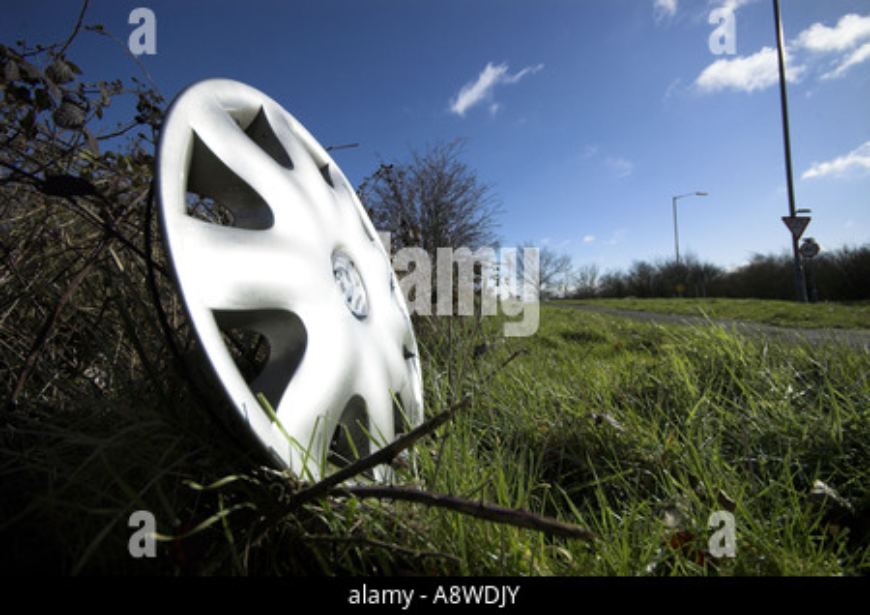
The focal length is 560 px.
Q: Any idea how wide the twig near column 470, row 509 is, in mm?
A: 14 mm
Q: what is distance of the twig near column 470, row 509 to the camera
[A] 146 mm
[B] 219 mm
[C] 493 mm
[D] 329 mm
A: [C]
